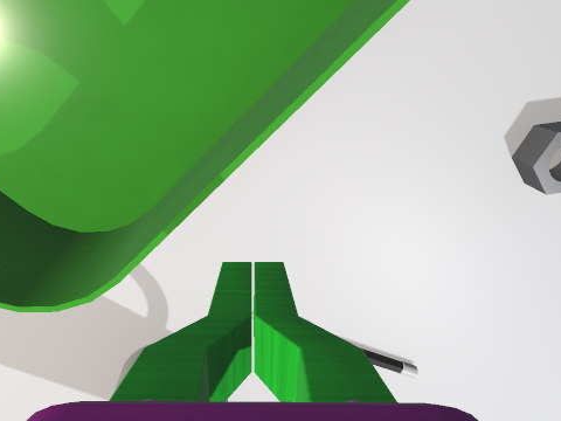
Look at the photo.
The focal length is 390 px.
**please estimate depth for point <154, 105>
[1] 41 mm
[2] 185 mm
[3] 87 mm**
[2] 185 mm

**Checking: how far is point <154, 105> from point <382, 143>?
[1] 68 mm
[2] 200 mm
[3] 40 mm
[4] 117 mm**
[4] 117 mm

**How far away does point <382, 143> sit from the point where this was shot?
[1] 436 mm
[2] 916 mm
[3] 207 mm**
[3] 207 mm

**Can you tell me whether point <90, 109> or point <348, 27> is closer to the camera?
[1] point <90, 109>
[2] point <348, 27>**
[2] point <348, 27>

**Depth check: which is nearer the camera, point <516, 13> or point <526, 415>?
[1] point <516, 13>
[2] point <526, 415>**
[1] point <516, 13>

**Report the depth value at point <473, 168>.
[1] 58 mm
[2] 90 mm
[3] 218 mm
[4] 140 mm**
[3] 218 mm

